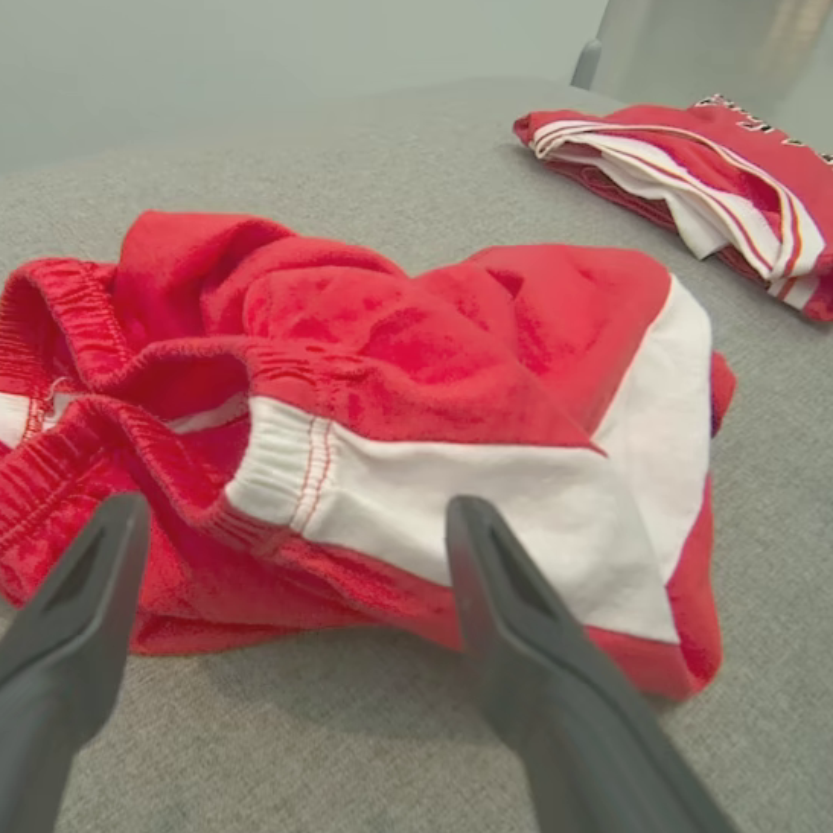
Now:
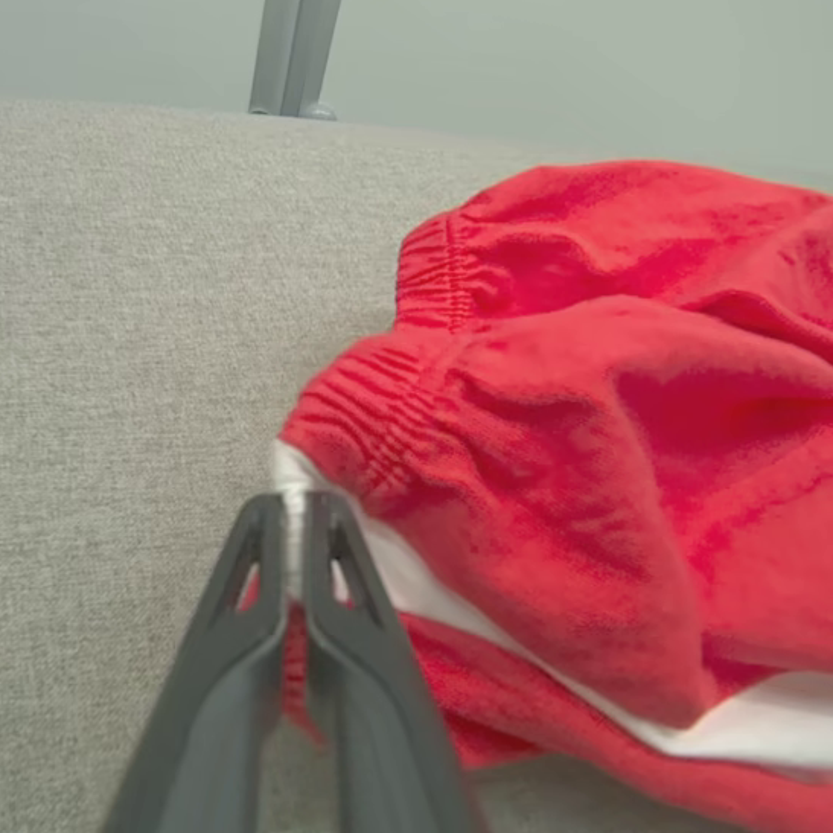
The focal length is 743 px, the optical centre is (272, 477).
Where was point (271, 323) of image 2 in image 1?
out of view
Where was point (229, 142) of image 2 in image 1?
out of view
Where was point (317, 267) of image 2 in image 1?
out of view
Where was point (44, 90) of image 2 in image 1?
out of view
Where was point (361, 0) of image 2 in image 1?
out of view
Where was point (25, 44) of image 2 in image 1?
out of view
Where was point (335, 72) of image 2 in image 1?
out of view
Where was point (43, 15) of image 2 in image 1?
out of view
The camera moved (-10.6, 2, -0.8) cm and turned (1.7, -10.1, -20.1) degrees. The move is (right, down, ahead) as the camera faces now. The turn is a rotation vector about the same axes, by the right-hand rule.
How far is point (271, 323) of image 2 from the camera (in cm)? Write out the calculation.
In image 1: out of view, so can't triangulate
Estimated depth ≈ 23.5 cm
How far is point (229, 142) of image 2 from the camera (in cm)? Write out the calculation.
In image 1: out of view, so can't triangulate
Estimated depth ≈ 33.3 cm
